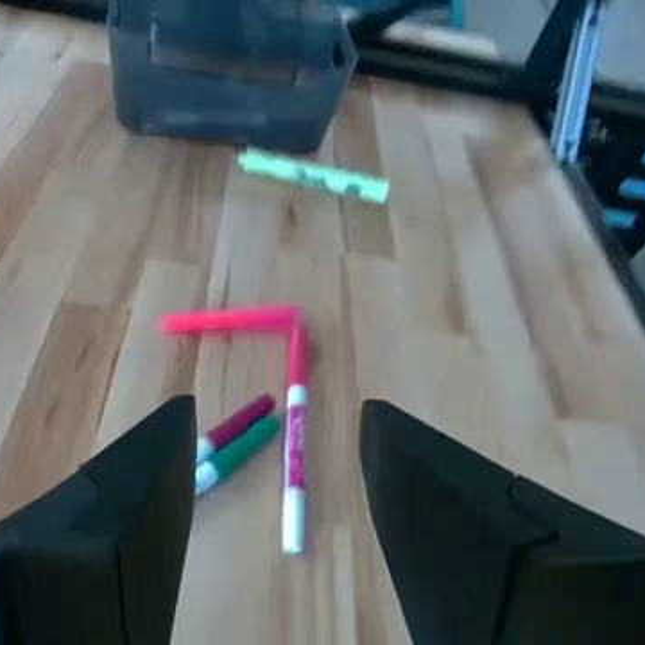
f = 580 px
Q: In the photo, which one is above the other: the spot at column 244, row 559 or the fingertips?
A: The fingertips.
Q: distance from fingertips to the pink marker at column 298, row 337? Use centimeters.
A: Roughly 24.4 cm.
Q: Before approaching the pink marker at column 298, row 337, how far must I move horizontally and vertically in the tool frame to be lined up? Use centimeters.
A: Right by 2.6 cm, down by 7.0 cm.
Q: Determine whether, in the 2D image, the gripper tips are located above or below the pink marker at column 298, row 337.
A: Below.
